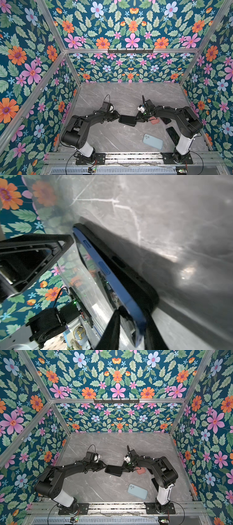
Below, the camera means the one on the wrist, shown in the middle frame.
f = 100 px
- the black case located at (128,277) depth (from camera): 0.10 m
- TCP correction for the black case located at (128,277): 0.00 m left; 0.03 m up
